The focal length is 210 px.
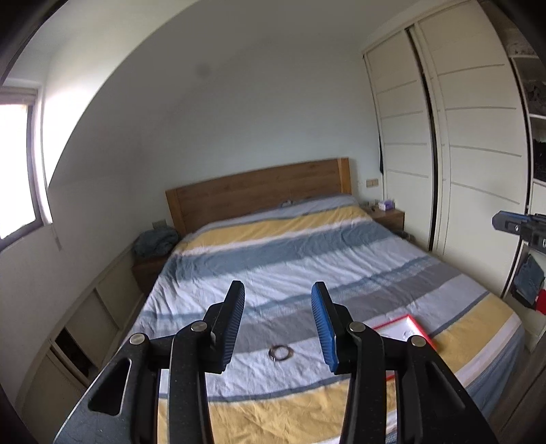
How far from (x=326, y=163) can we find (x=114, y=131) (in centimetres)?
226.3

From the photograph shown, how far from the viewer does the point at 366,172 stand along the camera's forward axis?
84.98 inches

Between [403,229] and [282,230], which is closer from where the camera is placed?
[282,230]

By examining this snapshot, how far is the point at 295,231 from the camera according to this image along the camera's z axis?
163.4 centimetres

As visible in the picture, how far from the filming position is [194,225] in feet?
6.562

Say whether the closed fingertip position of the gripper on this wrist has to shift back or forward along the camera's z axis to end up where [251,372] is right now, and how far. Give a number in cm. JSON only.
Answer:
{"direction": "forward", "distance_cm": 44.4}

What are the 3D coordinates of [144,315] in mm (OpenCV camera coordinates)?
(-663, 412, 837)

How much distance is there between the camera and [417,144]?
1.514 m

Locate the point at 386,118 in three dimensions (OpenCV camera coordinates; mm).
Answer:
(1171, -1227, 1810)

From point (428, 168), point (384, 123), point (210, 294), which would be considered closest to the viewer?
point (210, 294)

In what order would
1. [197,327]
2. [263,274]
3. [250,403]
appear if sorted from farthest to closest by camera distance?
1. [263,274]
2. [250,403]
3. [197,327]

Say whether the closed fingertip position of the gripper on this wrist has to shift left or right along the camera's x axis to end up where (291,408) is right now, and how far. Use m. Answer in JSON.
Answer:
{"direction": "right", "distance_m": 0.039}

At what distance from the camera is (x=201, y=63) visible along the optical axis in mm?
1517

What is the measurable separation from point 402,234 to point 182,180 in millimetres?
2282

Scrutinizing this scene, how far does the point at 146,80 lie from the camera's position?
56.89 inches

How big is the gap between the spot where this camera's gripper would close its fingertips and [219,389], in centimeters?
62.4

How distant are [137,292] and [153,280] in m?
0.226

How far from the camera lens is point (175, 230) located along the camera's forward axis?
1954mm

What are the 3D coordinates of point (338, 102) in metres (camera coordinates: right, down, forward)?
(0.640, -1.376, 1.855)

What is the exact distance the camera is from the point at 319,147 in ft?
6.535

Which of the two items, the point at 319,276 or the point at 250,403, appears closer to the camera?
the point at 250,403

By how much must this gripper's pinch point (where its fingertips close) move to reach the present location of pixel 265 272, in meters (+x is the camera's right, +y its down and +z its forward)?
(-0.067, 0.186, 1.035)

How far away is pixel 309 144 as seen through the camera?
6.465ft

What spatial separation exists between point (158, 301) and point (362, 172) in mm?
2242

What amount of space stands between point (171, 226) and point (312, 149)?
163.7cm

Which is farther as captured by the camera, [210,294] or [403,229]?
[403,229]

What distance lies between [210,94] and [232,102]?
0.246 m
